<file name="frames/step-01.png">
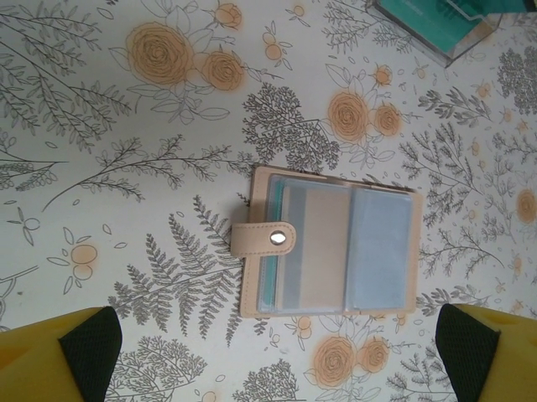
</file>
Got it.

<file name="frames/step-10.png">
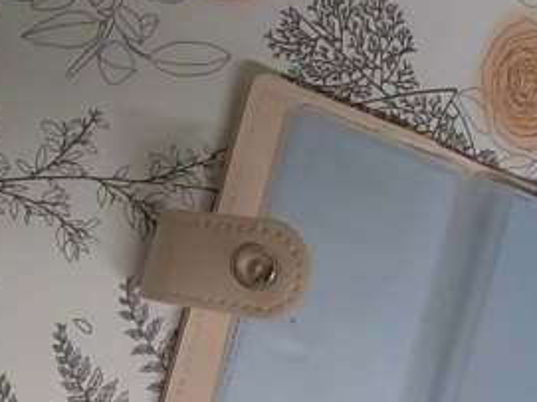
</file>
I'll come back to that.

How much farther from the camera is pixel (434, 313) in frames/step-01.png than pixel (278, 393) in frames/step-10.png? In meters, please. 0.102 m.
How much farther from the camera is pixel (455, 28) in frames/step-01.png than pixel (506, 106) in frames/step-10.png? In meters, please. 0.042 m.
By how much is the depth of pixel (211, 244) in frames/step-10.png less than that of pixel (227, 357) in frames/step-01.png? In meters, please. 0.047 m.
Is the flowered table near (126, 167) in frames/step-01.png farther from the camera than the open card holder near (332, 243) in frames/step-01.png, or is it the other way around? The open card holder.
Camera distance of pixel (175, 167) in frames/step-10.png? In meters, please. Approximately 0.193 m.
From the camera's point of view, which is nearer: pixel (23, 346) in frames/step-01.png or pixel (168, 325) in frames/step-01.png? Pixel (23, 346) in frames/step-01.png.
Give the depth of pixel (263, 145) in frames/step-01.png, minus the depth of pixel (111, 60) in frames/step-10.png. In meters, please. 0.046 m.
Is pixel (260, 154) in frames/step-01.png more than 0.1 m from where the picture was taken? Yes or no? Yes.
